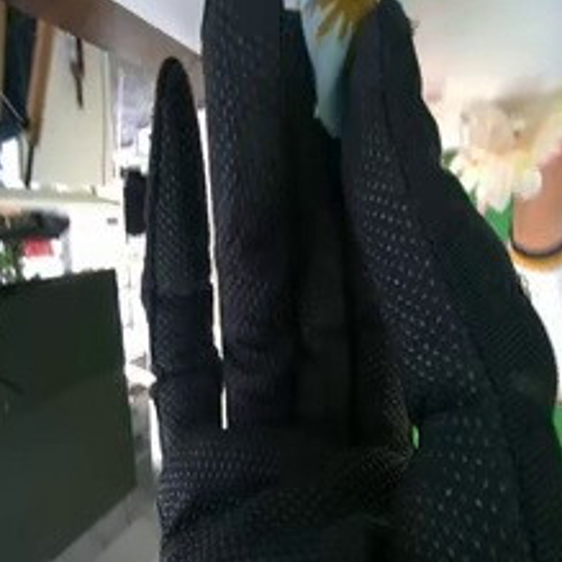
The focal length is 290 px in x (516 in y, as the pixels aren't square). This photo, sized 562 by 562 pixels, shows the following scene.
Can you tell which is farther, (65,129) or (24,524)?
(65,129)

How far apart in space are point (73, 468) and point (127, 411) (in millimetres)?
139

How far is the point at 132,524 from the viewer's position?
2909mm

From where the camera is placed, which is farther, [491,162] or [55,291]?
[55,291]

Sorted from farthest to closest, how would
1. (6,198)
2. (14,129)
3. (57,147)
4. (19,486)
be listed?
(57,147) → (14,129) → (19,486) → (6,198)

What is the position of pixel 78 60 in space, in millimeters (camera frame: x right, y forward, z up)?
(-1296, 1842, 794)

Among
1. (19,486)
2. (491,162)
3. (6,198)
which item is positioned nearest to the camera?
(491,162)

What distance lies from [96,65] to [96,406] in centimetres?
175.8

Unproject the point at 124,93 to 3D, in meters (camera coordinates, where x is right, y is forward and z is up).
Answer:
(-1.443, 2.660, 0.973)

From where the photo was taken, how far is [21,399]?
0.598 metres

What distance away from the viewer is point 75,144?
6.009 feet

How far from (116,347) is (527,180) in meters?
0.854

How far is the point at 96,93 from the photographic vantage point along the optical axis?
1.948m

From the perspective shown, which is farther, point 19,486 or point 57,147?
point 57,147

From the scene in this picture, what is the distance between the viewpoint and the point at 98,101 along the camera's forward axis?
1.961 m

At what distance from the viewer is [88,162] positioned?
74.78 inches

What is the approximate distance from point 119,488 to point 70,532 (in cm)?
11.4

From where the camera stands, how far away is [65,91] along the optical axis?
5.822 feet

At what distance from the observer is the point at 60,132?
175.0 centimetres

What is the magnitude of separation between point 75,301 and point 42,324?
0.075m

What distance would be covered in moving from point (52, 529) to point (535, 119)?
34.69 inches

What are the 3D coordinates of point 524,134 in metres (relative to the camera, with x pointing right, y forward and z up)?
(0.152, 0.178, 0.051)

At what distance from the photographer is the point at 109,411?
748 mm
